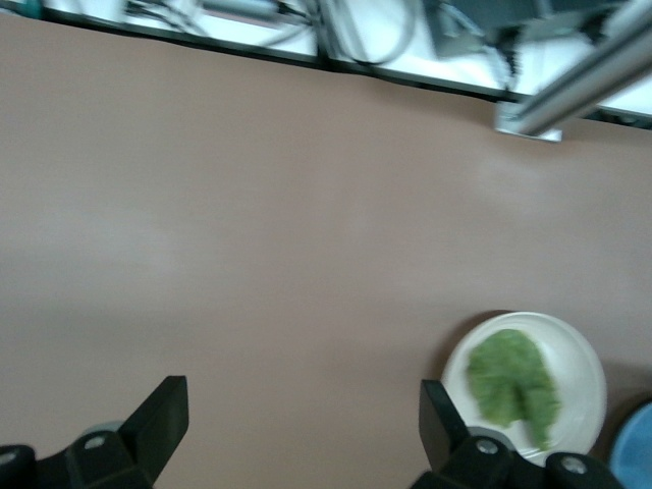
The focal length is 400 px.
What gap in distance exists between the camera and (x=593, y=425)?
1.519 feet

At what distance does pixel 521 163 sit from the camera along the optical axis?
498mm

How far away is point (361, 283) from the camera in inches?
18.56

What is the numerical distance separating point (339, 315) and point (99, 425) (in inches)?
11.63

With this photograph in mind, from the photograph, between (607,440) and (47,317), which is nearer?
(47,317)

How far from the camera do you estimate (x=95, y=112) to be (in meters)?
0.458

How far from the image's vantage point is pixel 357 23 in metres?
0.482

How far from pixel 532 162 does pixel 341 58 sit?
27.2cm

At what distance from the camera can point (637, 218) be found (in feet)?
1.663

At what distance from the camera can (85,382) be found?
0.439 m

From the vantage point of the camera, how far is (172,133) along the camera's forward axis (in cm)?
46.4

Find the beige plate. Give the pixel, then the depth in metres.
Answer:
[576, 351], 0.470 metres

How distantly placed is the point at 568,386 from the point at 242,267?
0.418 meters

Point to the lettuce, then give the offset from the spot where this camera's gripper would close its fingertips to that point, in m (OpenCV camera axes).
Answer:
(509, 382), offset (0.224, 0.096, 0.299)

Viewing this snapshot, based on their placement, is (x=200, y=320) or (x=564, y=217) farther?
(x=564, y=217)

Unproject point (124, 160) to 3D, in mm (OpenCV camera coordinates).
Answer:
(-238, -103, 457)

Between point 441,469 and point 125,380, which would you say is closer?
point 441,469

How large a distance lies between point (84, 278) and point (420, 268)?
15.38 inches

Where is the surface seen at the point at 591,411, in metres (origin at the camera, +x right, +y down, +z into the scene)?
(0.312, 0.193, 0.466)
